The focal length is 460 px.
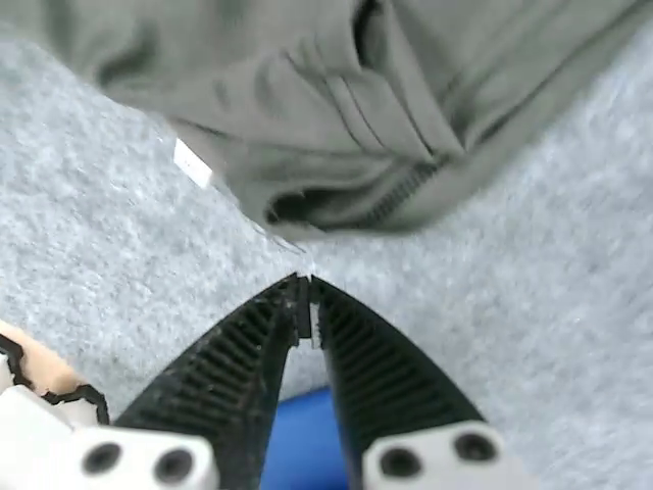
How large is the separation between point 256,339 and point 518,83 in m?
0.124

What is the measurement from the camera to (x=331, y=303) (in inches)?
4.90

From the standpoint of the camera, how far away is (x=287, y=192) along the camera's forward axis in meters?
0.181

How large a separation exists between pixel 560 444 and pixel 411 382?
0.691ft

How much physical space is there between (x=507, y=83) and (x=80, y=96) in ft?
0.515

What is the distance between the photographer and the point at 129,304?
0.753 feet

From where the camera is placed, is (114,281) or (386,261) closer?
(386,261)

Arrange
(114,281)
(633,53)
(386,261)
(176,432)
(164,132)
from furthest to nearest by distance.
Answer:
(114,281) → (386,261) → (164,132) → (633,53) → (176,432)

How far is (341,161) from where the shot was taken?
17.3cm

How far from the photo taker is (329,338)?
0.369 ft

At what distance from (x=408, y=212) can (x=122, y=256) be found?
0.131m

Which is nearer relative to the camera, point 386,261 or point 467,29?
point 467,29

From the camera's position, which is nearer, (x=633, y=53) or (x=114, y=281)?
(x=633, y=53)

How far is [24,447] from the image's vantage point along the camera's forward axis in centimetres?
23.8

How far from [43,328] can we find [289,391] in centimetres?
13.3

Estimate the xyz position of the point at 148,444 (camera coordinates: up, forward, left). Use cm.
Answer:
(-3.4, 7.6, 2.8)

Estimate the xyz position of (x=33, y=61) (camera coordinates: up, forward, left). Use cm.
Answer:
(6.6, 17.2, 10.7)

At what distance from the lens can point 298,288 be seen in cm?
13.1

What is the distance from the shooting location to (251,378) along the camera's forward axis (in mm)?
96

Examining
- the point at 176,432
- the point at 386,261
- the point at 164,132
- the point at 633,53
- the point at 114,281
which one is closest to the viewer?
the point at 176,432

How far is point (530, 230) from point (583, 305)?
47mm

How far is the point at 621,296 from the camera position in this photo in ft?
0.649

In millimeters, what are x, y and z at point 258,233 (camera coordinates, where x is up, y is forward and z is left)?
(2, 201, 27)
